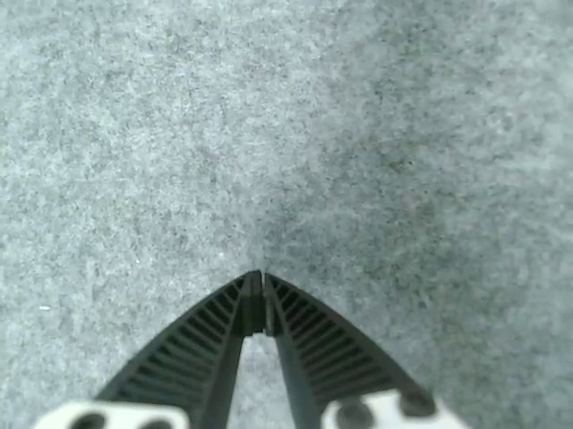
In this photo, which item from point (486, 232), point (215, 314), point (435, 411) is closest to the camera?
point (435, 411)

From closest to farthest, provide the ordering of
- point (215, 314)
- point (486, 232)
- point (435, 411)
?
point (435, 411) → point (215, 314) → point (486, 232)

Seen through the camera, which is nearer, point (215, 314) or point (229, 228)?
point (215, 314)

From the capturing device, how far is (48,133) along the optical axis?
0.16 meters

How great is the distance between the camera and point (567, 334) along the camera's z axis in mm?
142

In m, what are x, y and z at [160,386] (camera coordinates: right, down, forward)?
(-0.025, 0.034, 0.081)

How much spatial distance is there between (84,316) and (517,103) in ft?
0.60

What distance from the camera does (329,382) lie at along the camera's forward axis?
0.268 feet

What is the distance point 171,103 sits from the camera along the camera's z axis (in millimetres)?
160

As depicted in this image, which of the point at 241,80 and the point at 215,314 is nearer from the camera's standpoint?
the point at 215,314

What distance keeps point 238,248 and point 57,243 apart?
7.2 cm

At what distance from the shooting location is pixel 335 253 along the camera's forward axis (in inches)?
5.93

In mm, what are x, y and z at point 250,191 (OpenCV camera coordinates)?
(-13, -9, 155)

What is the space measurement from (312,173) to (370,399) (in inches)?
3.67

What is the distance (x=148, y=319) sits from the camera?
155mm

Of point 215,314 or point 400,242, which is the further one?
point 400,242

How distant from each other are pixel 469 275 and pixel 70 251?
0.15 metres

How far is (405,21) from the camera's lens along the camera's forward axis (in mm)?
155

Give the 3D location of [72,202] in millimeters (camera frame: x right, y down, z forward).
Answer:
(-84, -5, 161)

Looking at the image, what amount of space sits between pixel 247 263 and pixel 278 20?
96 mm

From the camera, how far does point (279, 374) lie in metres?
0.15

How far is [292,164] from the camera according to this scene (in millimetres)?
154

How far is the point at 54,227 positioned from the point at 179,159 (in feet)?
0.19
